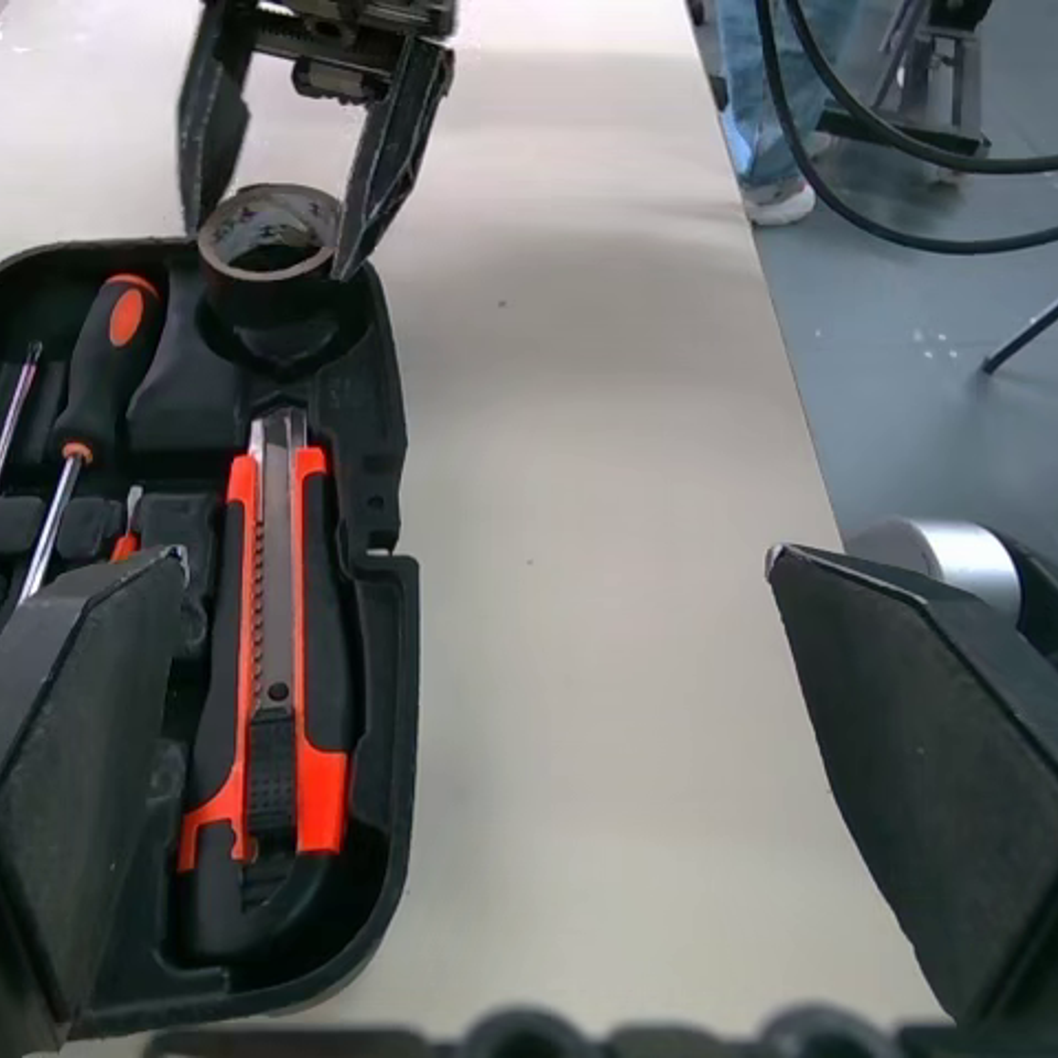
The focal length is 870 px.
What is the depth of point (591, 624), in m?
0.250
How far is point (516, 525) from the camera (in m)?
0.272
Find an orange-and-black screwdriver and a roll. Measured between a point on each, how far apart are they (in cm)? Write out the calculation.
Orange-and-black screwdriver: at (95, 406), depth ≈ 26.2 cm
Roll: at (274, 241), depth ≈ 29.0 cm
Difference across the image ≈ 7.7 cm
Depth difference = 29.0 − 26.2 = 2.8 cm
Distance = √(difference across the image² + depth difference²) = √(7.7² + 2.8²) = 8.2 cm
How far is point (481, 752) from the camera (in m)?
0.228
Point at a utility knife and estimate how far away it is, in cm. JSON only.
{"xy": [274, 649], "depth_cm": 22.0}
